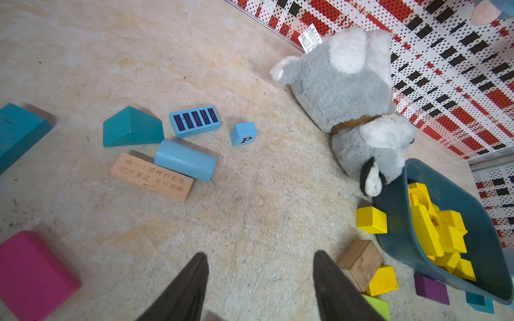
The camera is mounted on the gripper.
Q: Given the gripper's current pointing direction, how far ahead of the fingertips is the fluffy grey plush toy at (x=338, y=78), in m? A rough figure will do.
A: Roughly 0.21 metres.
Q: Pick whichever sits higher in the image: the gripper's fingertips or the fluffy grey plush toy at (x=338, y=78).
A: The fluffy grey plush toy at (x=338, y=78) is higher in the image.
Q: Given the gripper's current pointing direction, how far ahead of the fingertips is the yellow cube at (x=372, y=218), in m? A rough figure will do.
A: Roughly 0.14 metres.
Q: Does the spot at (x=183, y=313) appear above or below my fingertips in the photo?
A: The spot at (x=183, y=313) appears below the fingertips in the photo.
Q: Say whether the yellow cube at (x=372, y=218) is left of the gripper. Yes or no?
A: No.
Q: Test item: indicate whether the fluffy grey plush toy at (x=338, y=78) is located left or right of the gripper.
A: Right, that's it.
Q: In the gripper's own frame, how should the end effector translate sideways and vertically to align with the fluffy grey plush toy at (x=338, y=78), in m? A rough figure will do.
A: It's 0.11 metres to the right and 0.07 metres up.
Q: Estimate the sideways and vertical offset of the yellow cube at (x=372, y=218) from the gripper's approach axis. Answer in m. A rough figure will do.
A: The sideways and vertical offset from the gripper's axis to the yellow cube at (x=372, y=218) is 0.17 metres to the right and 0.11 metres down.
